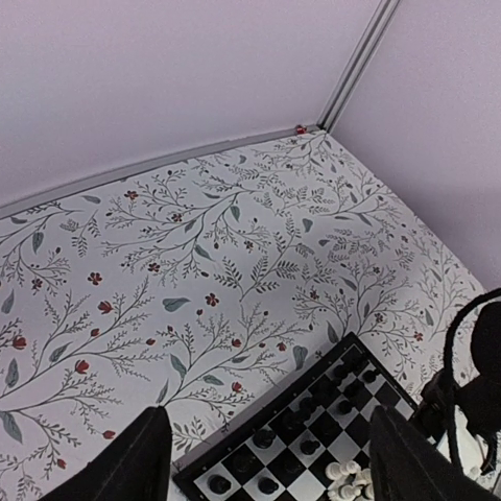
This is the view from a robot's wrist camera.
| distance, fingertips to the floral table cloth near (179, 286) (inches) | 13.3 |
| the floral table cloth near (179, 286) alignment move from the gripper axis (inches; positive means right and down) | [-4.3, 5.3] |
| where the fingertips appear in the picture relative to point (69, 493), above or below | above |
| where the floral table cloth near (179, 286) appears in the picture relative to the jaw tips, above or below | above |
